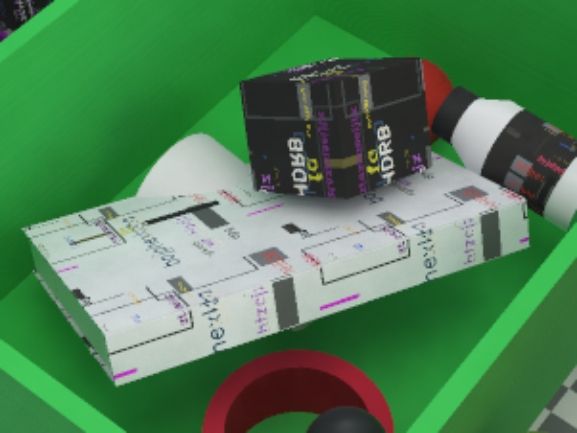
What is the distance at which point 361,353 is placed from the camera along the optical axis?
741 millimetres

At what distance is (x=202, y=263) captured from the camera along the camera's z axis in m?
0.630

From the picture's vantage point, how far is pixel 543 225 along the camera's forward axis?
79.7cm

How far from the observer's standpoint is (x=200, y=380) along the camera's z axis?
2.398 ft

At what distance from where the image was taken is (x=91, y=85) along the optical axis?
0.727 meters

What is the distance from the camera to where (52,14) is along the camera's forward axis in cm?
67.2

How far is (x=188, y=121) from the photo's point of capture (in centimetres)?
83.9

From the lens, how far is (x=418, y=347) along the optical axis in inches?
29.27

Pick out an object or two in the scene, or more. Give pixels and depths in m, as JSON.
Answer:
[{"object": "bottle", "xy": [524, 156], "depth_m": 0.666}]
